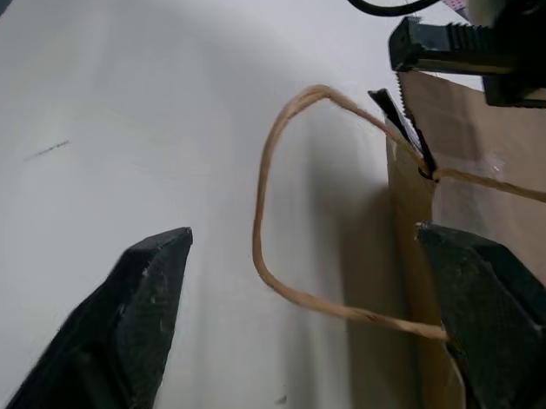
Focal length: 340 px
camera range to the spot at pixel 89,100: 17.1 centimetres
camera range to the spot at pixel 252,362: 15.0 centimetres
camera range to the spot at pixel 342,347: 17.7 centimetres
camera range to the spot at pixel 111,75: 18.5 centimetres
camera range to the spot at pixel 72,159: 15.3 centimetres
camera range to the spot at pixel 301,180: 21.9 centimetres
